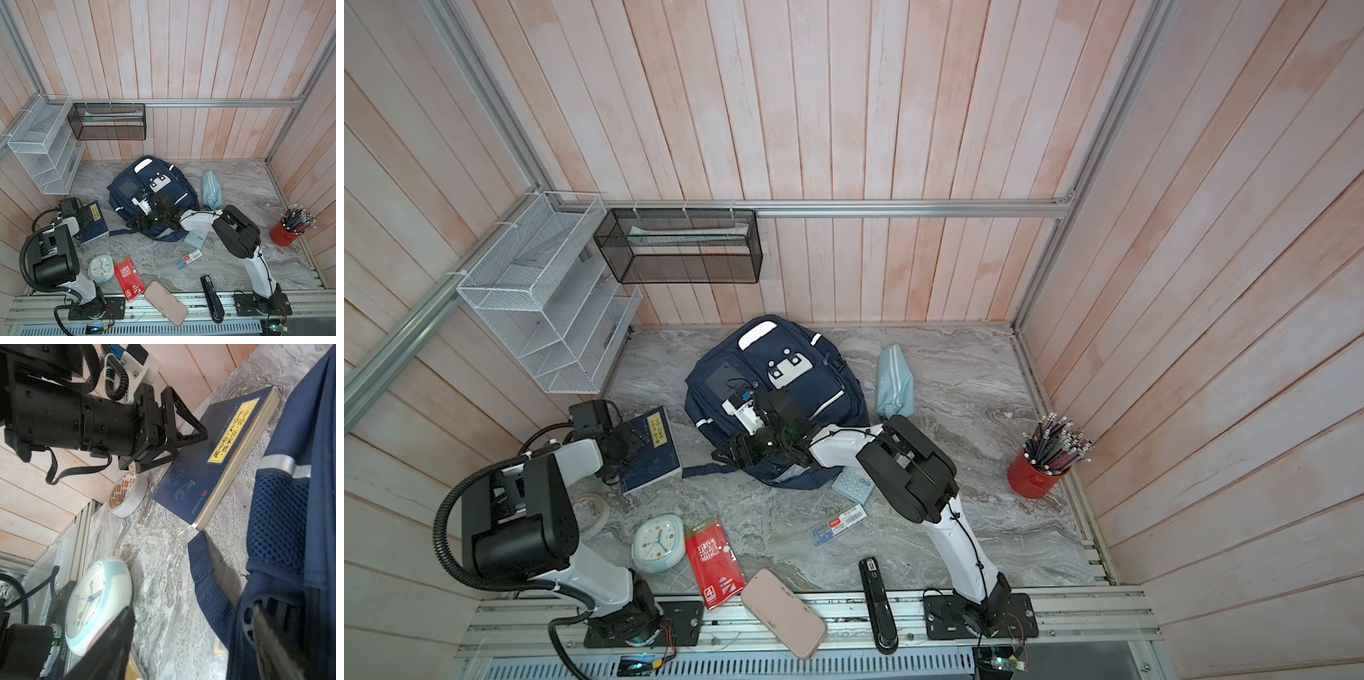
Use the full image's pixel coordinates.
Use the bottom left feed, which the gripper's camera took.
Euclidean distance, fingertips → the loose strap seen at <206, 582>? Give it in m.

0.079 m

